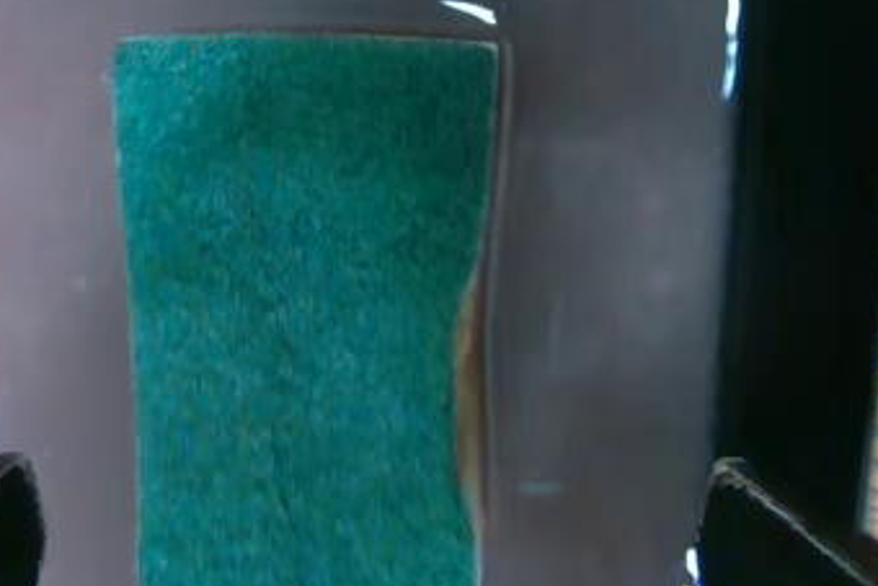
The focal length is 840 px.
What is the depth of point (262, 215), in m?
0.119
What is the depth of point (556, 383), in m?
0.153
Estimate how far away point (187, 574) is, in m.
0.129
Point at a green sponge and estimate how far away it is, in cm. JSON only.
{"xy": [303, 138], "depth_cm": 11.7}
